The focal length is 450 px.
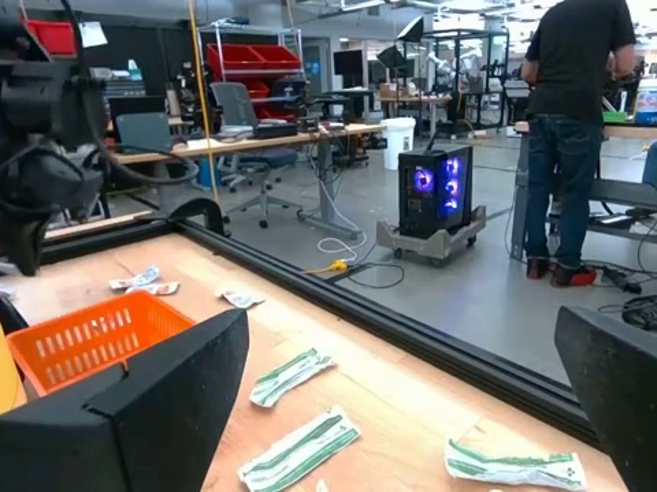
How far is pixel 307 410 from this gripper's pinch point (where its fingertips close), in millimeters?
261

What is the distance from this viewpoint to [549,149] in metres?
1.82

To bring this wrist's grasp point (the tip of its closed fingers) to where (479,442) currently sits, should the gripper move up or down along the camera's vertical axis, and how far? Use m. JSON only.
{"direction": "down", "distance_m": 0.114}

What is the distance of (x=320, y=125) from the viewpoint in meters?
2.54

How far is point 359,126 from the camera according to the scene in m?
2.72

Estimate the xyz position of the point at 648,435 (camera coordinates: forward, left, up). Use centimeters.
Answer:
(7.3, -5.6, -3.3)

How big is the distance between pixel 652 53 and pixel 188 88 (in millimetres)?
3822

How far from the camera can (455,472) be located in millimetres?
264

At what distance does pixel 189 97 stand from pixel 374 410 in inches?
131.06

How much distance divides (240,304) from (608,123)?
1.64 m

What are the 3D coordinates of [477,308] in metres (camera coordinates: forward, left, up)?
(1.820, -0.624, -0.261)

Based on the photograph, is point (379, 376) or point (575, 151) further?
point (575, 151)

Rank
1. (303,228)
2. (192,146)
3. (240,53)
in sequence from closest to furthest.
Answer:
1. (192,146)
2. (303,228)
3. (240,53)

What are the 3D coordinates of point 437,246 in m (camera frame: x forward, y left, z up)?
(2.240, -0.559, -0.003)

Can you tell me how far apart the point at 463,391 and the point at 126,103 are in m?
2.02

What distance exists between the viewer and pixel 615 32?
1573 mm

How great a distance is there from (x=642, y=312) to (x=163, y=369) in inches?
80.08

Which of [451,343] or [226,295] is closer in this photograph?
[451,343]

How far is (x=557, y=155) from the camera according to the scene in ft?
6.01

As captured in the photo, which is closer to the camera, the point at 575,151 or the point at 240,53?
the point at 575,151

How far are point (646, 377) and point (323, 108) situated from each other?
325.5 centimetres

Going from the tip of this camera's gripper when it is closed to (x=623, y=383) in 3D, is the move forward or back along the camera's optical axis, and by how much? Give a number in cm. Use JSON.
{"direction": "back", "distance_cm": 2.9}

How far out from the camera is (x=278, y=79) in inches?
146.01

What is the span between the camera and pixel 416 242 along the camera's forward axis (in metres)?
2.31

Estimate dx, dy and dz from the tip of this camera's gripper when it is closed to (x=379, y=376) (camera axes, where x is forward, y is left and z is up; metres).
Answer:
(0.267, -0.027, -0.093)

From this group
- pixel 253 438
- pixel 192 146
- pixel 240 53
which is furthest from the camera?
pixel 240 53

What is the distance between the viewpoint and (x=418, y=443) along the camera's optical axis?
11.74 inches
